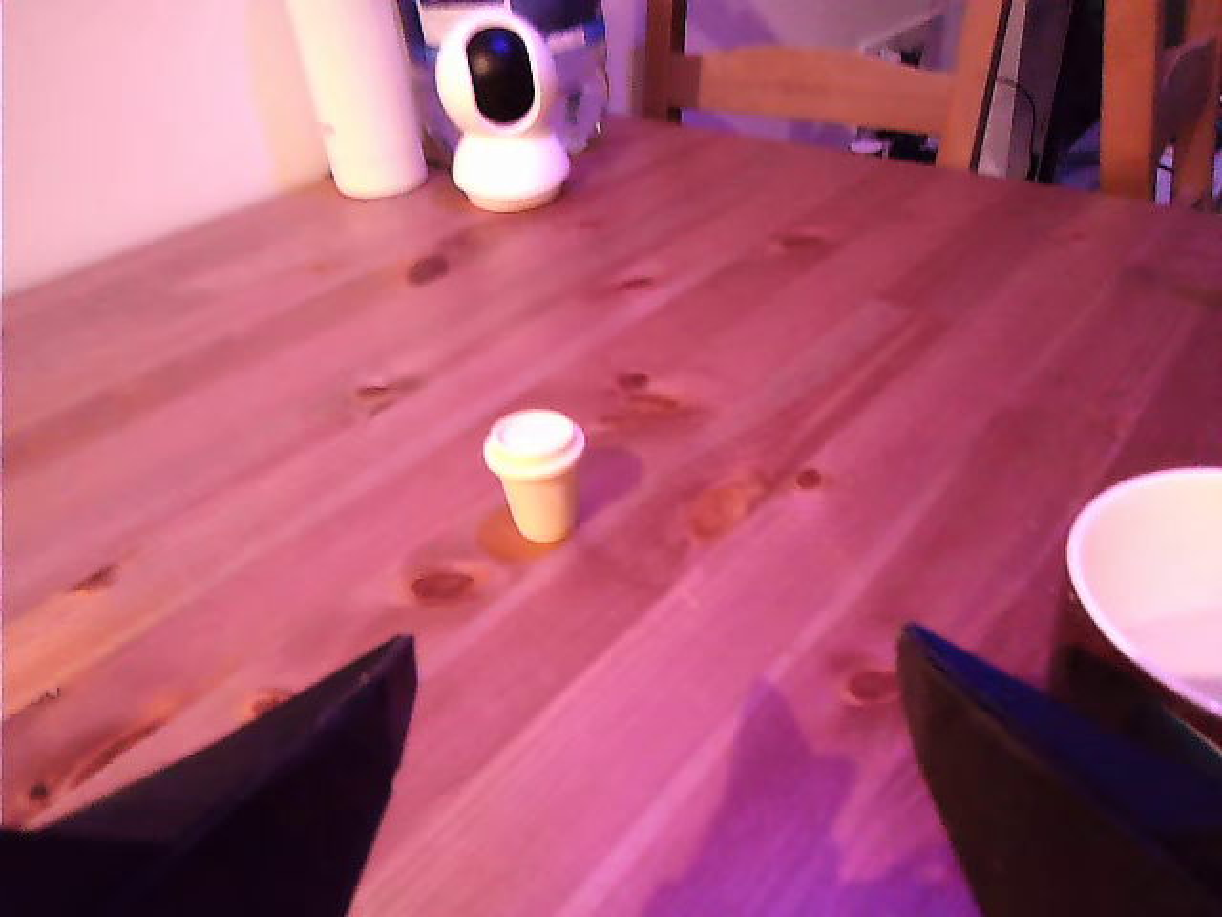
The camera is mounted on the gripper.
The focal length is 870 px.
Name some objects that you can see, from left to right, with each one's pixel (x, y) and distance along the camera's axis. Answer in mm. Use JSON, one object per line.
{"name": "white cylinder", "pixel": [354, 58], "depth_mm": 566}
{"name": "white security camera", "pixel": [495, 75], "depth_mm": 534}
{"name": "small toy coffee cup", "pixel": [535, 453], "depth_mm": 298}
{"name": "wooden chair", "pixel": [842, 86], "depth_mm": 731}
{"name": "white bowl", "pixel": [1144, 554], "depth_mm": 229}
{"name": "wooden chair", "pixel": [1154, 96], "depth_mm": 500}

